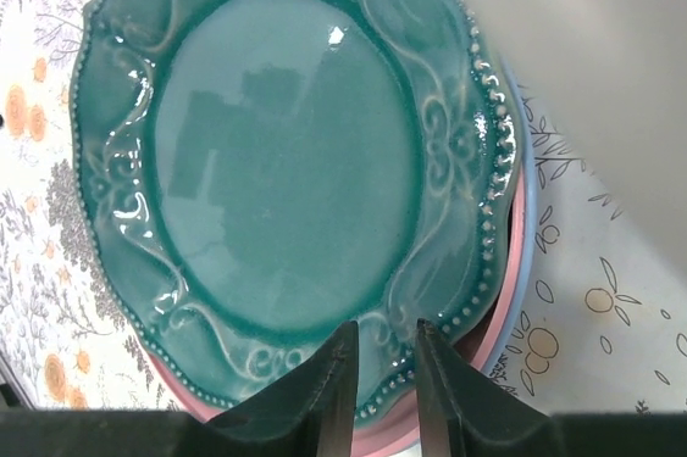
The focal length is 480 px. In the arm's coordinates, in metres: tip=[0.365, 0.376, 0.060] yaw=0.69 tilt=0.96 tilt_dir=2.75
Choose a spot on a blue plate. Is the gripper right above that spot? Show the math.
Blue plate: at (297, 162)
Where the gripper would land: (407, 326)
Error right in the image ~ -0.048 m
Error up in the image ~ 0.058 m
Image right, in the arm's axes = (cos(yaw), sin(yaw)) = (cos(0.69), sin(0.69)) = (0.771, 0.637)
Image up, in the arm's axes = (-sin(yaw), cos(yaw)) = (-0.637, 0.771)
Move = error right * image right + error up * image up = -0.048 * (0.771, 0.637) + 0.058 * (-0.637, 0.771) = (-0.074, 0.014) m
New position = tip + move = (0.365, 0.376) + (-0.074, 0.014) = (0.291, 0.390) m
Length of the move = sqrt((-0.074)**2 + 0.014**2) = 0.075 m
Lined up (within 0.02 m)? 0.075 >= 0.02, so no
